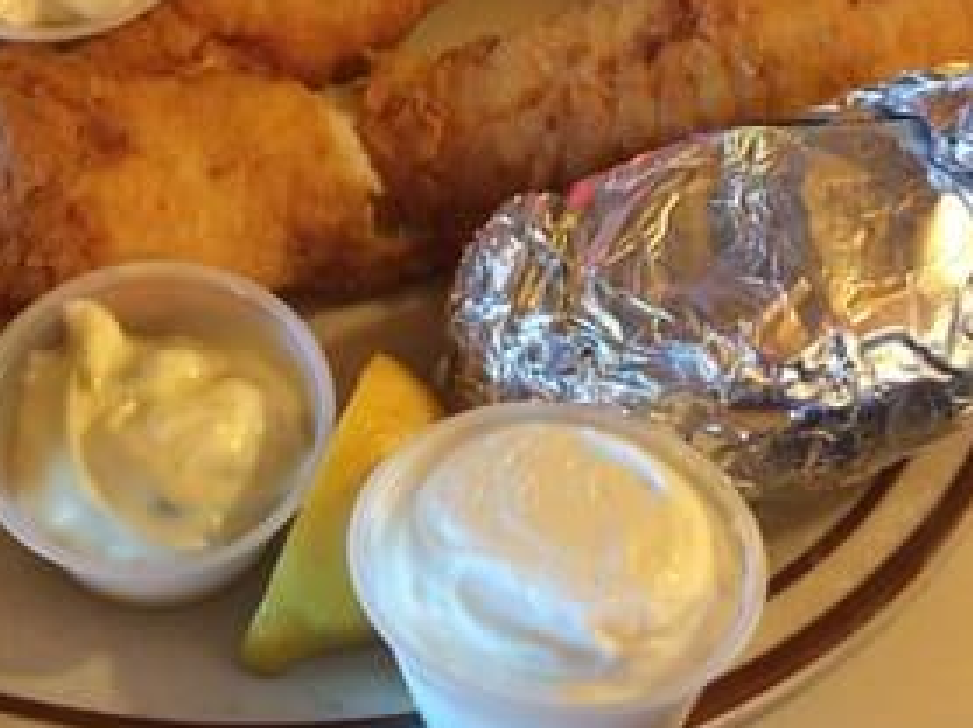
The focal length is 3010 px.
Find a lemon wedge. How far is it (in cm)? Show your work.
Pixel: (323, 516)
Edges: (274, 670), (400, 365)
Size in the image = √((400 − 274)² + (670 − 365)²) = 330 px
Actual size ≈ 5.4 cm
Depth = focal length × actual size ÷ size in the image = 3010 × 5.4 ÷ 330 = 49.3 cm
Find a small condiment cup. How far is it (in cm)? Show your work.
Pixel: (533, 708)
Edges: (355, 516), (691, 701)
Size in the image = √((691 − 355)² + (701 − 516)²) = 384 px
Actual size ≈ 5.9 cm
Depth = focal length × actual size ÷ size in the image = 3010 × 5.9 ÷ 384 = 46.2 cm
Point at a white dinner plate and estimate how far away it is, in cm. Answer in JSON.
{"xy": [173, 677], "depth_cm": 49.7}
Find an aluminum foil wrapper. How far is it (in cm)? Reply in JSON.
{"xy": [810, 274], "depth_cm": 50.1}
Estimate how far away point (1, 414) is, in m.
0.515
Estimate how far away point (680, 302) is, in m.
0.503
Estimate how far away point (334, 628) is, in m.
0.492
